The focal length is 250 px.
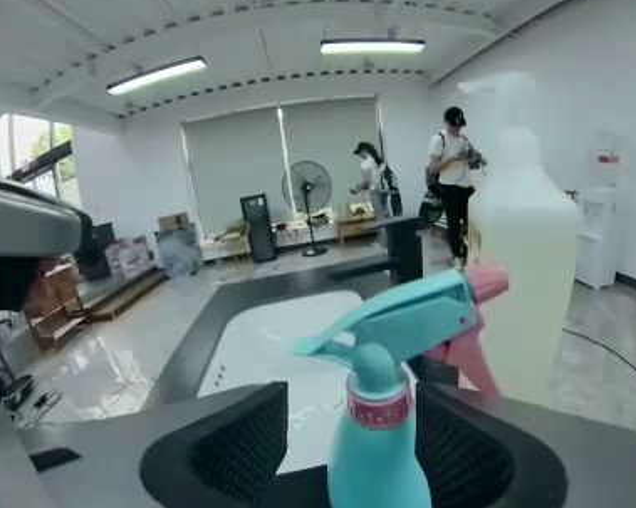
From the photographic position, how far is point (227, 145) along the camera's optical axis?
4.095 meters

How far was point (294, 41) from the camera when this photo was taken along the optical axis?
8.683ft

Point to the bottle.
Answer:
(376, 473)

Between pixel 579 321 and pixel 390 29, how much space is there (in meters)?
3.574

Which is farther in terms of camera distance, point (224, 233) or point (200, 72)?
point (224, 233)

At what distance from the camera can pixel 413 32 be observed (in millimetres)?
2475

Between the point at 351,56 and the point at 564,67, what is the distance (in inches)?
110.04

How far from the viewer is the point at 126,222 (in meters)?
4.225

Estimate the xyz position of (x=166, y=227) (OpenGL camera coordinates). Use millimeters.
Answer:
(-2621, 460, -4166)

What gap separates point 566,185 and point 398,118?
10.002 ft

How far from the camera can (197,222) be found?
4377 millimetres

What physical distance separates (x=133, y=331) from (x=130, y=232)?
107.20 inches

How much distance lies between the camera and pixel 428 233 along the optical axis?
414.7cm

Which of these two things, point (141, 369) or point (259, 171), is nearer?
point (141, 369)

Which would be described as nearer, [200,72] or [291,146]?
[200,72]

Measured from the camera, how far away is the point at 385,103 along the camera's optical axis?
156.98 inches

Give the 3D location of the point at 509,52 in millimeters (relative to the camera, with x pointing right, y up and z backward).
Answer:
(2212, 2503, -2049)

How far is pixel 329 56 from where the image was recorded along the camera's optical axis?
3133mm
